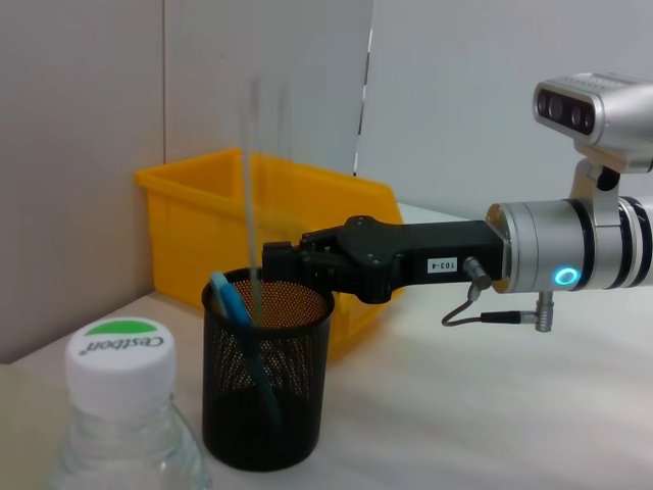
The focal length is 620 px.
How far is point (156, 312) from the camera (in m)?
0.563
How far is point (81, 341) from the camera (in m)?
0.189
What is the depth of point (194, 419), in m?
0.433
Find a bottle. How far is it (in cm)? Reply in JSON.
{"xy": [130, 441], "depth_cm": 19.5}
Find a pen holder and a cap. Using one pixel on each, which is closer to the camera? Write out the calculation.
Pen holder: pixel (241, 434), depth ~ 38.4 cm
Cap: pixel (120, 359), depth ~ 18.5 cm
Compare the depths: 18.5 < 38.4
Closer: cap
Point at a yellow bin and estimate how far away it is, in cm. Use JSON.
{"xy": [196, 203], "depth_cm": 51.8}
